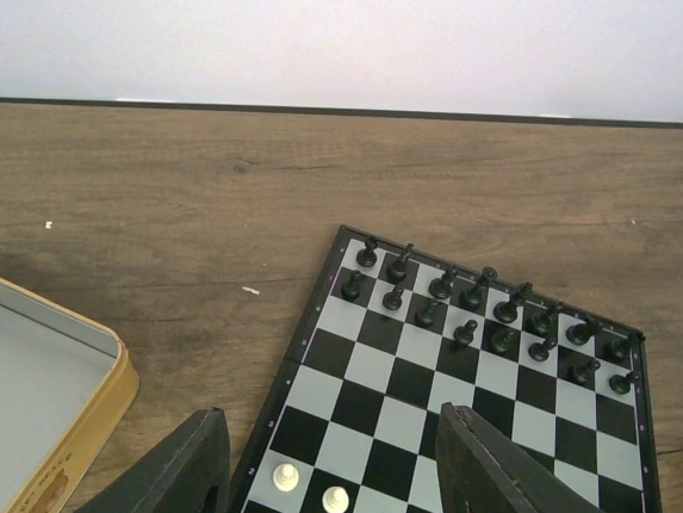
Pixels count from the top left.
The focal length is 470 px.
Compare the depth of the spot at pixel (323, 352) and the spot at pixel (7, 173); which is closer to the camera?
the spot at pixel (323, 352)
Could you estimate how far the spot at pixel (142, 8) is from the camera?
45.1 centimetres
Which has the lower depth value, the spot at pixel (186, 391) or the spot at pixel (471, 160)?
the spot at pixel (186, 391)
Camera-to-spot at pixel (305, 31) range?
49.7 centimetres
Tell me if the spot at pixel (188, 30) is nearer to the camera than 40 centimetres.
no
